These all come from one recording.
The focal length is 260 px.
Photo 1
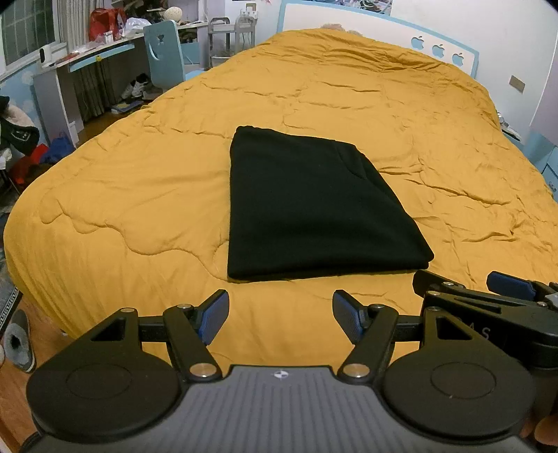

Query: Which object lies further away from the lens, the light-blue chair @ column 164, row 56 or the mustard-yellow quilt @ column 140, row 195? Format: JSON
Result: {"estimate": "light-blue chair"}
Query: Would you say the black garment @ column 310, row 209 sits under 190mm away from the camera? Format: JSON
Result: {"estimate": false}
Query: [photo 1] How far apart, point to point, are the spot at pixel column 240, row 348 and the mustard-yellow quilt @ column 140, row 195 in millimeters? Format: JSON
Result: {"estimate_mm": 265}
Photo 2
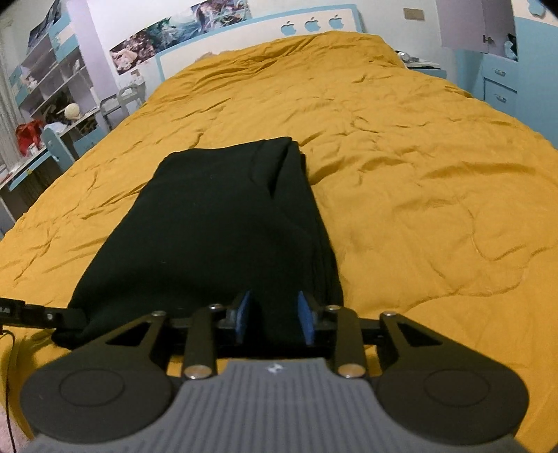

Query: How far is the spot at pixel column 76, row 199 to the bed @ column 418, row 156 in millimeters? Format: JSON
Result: {"estimate_mm": 779}
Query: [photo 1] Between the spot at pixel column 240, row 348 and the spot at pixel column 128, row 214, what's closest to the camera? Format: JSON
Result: {"estimate": "spot at pixel column 240, row 348"}
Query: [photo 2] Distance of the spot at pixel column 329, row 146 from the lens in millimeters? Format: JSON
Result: {"estimate_mm": 363}
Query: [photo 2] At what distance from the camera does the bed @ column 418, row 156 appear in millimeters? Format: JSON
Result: {"estimate_mm": 284}
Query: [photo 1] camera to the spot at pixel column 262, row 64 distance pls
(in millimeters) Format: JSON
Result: {"estimate_mm": 1083}
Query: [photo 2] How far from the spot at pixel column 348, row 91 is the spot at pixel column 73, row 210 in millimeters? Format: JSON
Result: {"estimate_mm": 806}
